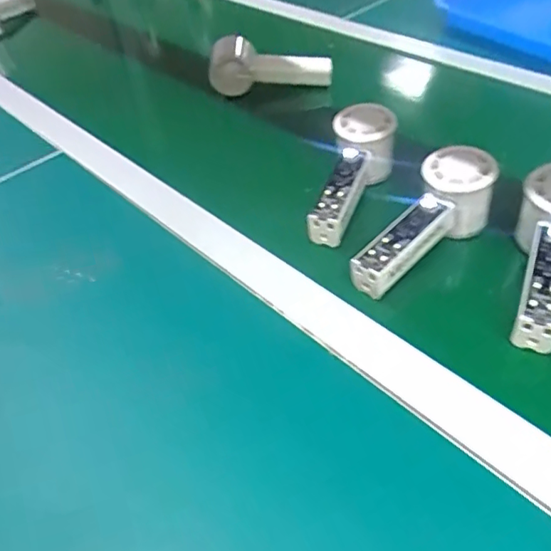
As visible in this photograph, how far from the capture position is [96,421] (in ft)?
1.71

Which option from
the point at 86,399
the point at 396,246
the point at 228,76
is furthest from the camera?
the point at 228,76

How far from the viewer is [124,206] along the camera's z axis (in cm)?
54.5

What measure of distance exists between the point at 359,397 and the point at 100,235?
1.132ft

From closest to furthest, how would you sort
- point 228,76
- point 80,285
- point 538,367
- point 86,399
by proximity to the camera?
point 538,367
point 80,285
point 86,399
point 228,76

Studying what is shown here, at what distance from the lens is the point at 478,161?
0.47 meters

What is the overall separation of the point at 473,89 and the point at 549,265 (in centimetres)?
83.5

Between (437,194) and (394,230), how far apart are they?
0.170 feet

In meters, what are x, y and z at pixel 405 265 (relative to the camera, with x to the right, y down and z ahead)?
(0.102, -0.008, 0.438)

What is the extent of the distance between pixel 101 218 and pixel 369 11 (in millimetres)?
881

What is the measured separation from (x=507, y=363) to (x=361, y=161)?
217 millimetres

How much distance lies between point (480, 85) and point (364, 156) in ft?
2.42

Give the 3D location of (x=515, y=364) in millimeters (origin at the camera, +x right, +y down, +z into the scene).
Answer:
(171, 63, 397)

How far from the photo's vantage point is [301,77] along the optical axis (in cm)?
89.9

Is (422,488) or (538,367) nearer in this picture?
(422,488)

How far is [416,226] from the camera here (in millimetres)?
437

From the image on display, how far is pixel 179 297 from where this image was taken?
0.48 metres

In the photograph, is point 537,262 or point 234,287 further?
point 234,287

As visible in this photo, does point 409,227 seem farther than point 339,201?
No

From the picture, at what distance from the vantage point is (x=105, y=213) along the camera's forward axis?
57.1cm

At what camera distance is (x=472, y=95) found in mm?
1141

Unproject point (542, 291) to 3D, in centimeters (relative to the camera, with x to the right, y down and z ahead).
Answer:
(18.5, 1.1, 38.6)

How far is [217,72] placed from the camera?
0.74m
